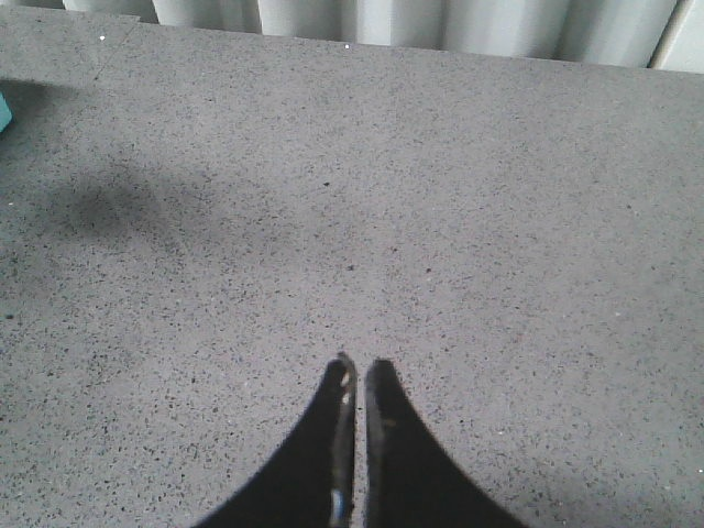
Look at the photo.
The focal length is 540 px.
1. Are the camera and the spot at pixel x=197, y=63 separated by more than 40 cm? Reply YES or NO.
YES
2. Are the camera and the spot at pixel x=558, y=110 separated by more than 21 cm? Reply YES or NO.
YES
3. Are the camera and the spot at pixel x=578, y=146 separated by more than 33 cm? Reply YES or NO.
YES
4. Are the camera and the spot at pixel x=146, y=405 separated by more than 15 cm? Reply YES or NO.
YES
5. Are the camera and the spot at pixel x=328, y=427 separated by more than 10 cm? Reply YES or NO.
NO
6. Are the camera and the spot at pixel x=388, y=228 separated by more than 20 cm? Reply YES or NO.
YES
